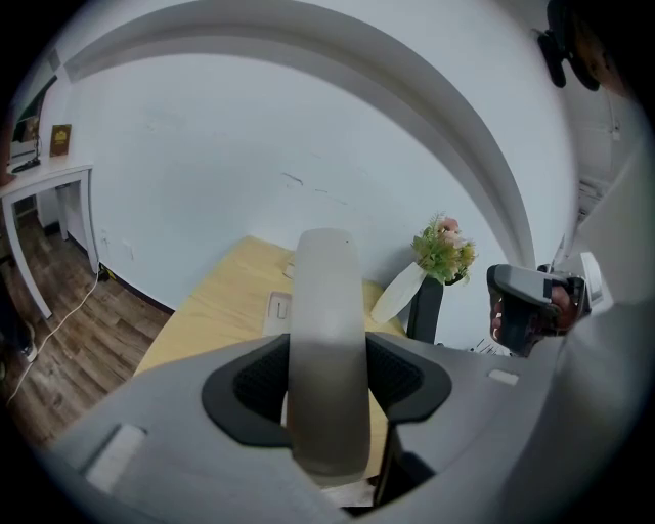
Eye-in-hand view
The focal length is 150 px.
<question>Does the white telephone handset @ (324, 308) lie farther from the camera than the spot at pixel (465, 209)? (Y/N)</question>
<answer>N</answer>
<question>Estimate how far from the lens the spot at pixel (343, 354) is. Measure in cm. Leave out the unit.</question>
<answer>7.9</answer>
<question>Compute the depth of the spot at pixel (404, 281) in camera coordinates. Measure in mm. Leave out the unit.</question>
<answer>401</answer>
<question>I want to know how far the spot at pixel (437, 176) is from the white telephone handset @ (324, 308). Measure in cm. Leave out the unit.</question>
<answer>72.9</answer>
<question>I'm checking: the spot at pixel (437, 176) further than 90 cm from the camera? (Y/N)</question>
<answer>N</answer>
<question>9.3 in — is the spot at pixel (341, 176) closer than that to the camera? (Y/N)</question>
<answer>N</answer>
